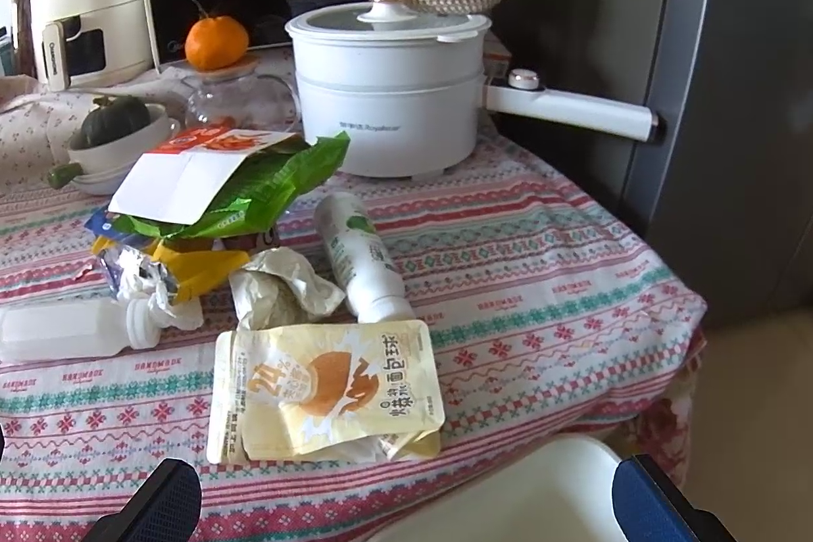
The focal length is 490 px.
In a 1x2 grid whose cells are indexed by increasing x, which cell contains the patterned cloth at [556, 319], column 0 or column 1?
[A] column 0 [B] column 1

B

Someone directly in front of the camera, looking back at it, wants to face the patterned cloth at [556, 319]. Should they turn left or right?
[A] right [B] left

B

